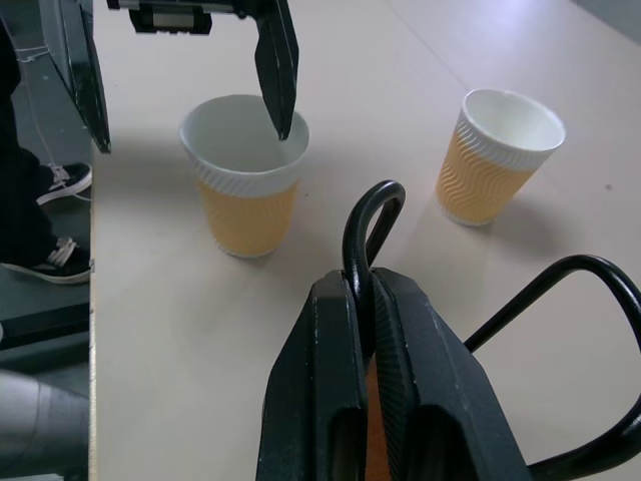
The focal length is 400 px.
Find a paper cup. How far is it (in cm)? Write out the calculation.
Position in the image: (218, 125)
Edge pixels: (231, 95), (280, 243)
Size in the image = √((280 - 231)² + (243 - 95)²) = 156 px
Actual size ≈ 9.9 cm
Depth = focal length · actual size / size in the image = 400 · 9.9 / 156 = 25.4 cm
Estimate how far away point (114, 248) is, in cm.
26.6
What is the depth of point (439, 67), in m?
0.488
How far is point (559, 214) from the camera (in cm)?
34.7
